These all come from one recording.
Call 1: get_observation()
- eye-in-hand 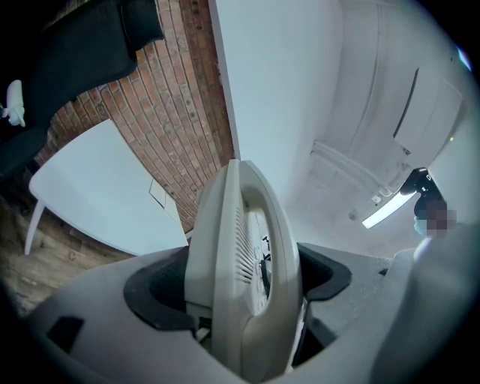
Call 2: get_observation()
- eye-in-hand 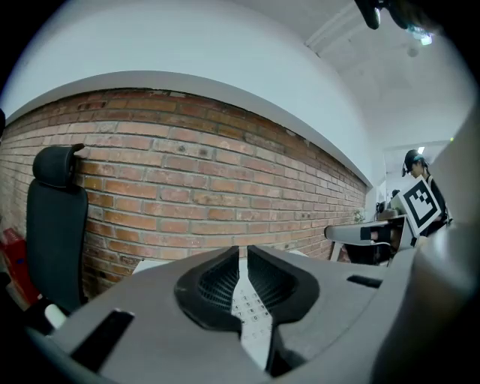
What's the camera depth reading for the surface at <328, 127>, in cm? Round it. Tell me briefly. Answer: I'd say 54 cm.
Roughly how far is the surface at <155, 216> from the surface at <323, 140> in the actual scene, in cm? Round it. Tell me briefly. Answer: That's roughly 92 cm.
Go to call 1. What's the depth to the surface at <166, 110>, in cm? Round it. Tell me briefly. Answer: Approximately 51 cm.
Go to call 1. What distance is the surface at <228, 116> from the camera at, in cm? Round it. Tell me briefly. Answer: Close to 71 cm.
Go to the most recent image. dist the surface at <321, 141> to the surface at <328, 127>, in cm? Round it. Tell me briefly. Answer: ~11 cm
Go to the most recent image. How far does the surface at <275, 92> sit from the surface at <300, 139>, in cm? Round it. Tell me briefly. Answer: I get 35 cm.
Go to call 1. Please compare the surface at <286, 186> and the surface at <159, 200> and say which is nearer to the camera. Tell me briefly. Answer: It looks like the surface at <159, 200> is nearer.
